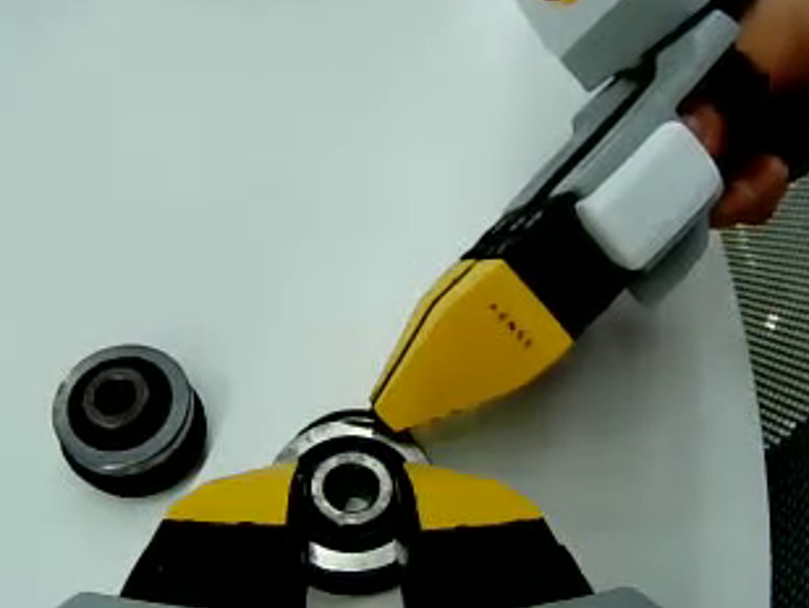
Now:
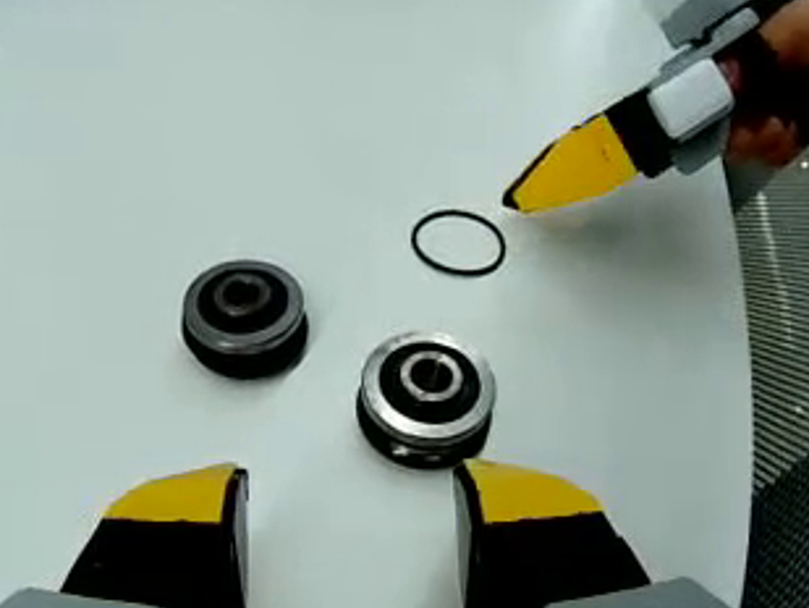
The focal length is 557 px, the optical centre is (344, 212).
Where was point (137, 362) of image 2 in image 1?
[26, 485]
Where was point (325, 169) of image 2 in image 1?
[217, 206]
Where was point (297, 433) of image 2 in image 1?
hidden
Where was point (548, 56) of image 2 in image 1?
[465, 27]
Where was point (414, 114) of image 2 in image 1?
[317, 119]
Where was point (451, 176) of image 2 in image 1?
[364, 204]
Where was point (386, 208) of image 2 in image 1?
[290, 251]
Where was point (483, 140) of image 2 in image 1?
[397, 141]
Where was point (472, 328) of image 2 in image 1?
hidden
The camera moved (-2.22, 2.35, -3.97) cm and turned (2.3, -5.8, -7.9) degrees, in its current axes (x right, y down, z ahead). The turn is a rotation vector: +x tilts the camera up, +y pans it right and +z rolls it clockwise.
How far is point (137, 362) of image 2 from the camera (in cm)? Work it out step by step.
Same point in image 1: (26, 485)
Lens distortion: too large to triangulate
Depth by eye ~ 18.3 cm
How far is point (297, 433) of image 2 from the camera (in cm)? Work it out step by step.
Same point in image 1: hidden, so can't triangulate
Depth by eye ~ 16.5 cm
